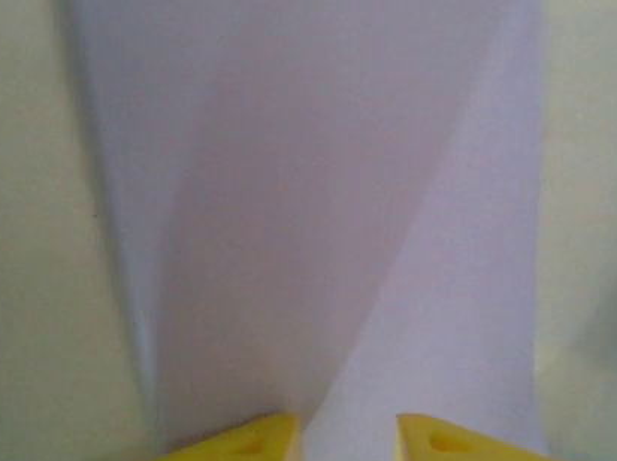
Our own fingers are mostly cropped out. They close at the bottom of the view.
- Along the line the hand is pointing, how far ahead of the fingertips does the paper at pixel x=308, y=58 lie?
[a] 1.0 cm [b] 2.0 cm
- [b]
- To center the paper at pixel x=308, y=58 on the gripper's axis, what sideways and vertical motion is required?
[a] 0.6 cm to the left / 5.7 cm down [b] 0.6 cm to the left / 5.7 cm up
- [b]
